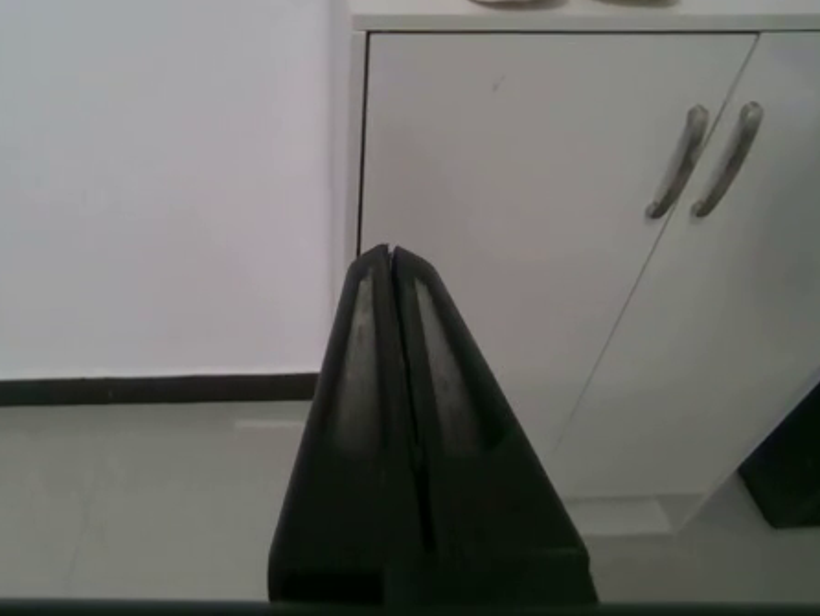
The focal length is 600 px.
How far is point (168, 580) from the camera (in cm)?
68.3
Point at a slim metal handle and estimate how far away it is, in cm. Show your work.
Location: (697, 116)
Edge pixels: (658, 217), (705, 109)
Size in the image = sqrt((705 - 658)**2 + (217 - 109)**2) = 118 px
Physical size ~ 6.7 cm
Depth = focal length * physical size / size in the image = 600 * 6.7 / 118 = 34.1 cm
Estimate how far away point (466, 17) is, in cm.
28.3
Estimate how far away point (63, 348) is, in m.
0.748
